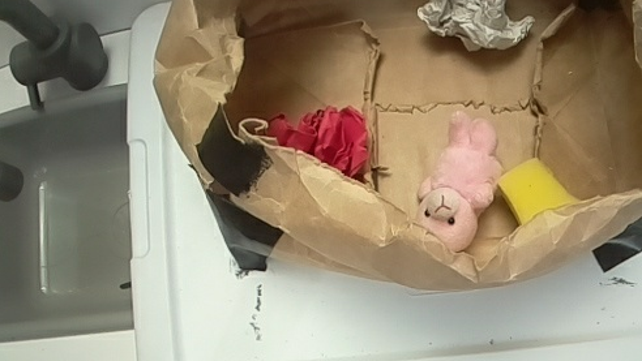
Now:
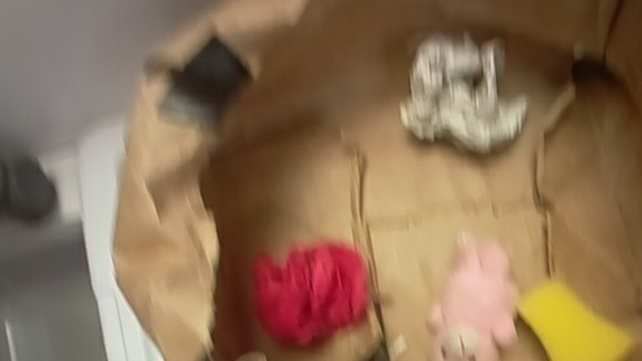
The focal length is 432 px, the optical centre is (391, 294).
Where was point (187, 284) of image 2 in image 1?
[213, 77]
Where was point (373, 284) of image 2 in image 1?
[374, 157]
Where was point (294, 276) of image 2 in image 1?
[303, 127]
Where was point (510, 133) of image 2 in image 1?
[514, 39]
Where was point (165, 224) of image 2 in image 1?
[202, 29]
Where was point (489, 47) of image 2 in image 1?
out of view
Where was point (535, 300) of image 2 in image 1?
[515, 173]
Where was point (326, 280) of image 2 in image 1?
[331, 130]
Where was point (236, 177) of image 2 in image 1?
[267, 56]
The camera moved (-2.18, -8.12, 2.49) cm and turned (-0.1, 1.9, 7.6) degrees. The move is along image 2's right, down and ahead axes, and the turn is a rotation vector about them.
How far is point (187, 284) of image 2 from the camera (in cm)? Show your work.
Same point in image 1: (213, 77)
Lens distortion: too large to triangulate
Estimated depth ≈ 15.5 cm
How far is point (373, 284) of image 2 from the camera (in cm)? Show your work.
Same point in image 1: (374, 157)
Lens distortion: small
Corrected for the turn = (374, 157) rotated by (0.1, -1.9, -7.6) degrees = (342, 160)
Shift in y = 160 - 284 = -124 px
Pixels from centre = 160 - 294 = -134 px
Depth = (focal length × move down - pixels from centre × move ahead) / shift = (432 × (-8.12) - (-134) × 2.49) / (-124) = (-3507.84 - (-333.66)) / (-124) = -3174.18 / (-124) = 25.6 cm
